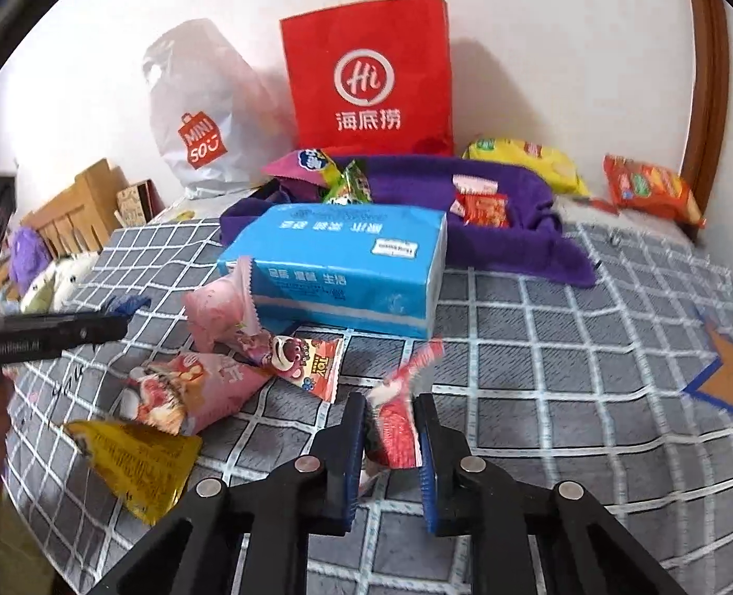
- distance from camera to the spot at pixel <216, 245>: 348 millimetres.
- distance from camera to the spot at pixel <123, 342>: 243 millimetres.
- deeper of the spot at pixel <135, 165> and the spot at pixel <356, 383>: The spot at pixel <135, 165>.
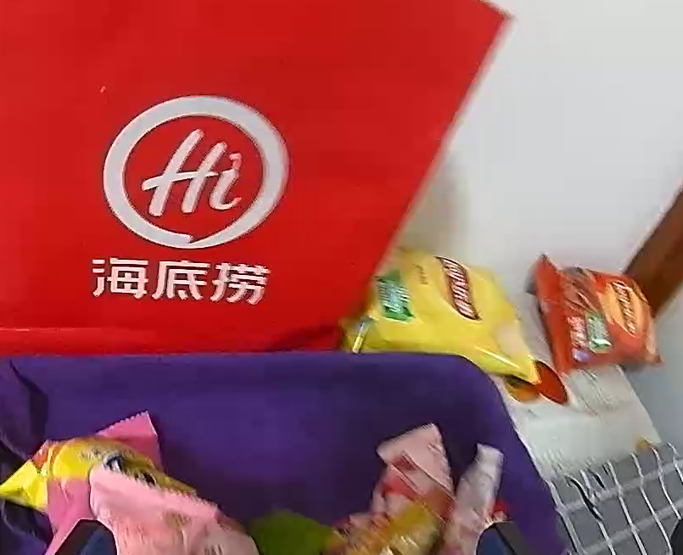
- distance from camera to the spot at pixel <183, 293>: 276 millimetres.
- distance from camera to the spot at pixel <61, 182>: 209 millimetres.
- deeper of the spot at pixel <280, 464> and the spot at pixel <481, 512>: The spot at pixel <280, 464>.
